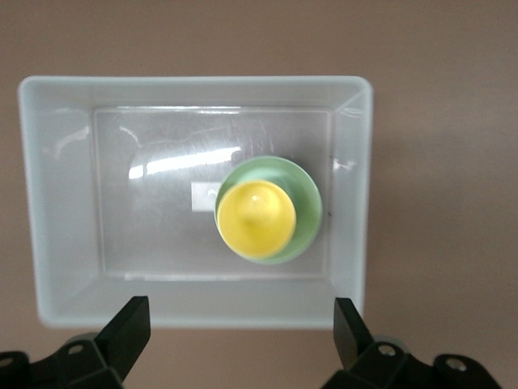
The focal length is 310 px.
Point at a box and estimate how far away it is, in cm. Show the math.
Location: (194, 80)
Edges: (28, 203), (367, 203)
Apparent span = 367 - 28 = 339 px
Physical span ~ 32.2 cm
Depth = focal length * physical span / apparent span = 310 * 32.2 / 339 = 29.4 cm
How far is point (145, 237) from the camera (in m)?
0.40
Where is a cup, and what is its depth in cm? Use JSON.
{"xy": [256, 217], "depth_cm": 30.7}
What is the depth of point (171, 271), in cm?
40.4
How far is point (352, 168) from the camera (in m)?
0.32
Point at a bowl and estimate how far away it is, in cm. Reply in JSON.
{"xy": [306, 203], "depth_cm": 34.5}
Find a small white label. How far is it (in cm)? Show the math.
Location: (202, 194)
Edges: (205, 182), (205, 211)
Apparent span = 211 - 182 = 29 px
Physical span ~ 3.7 cm
Depth = focal length * physical span / apparent span = 310 * 3.7 / 29 = 39.6 cm
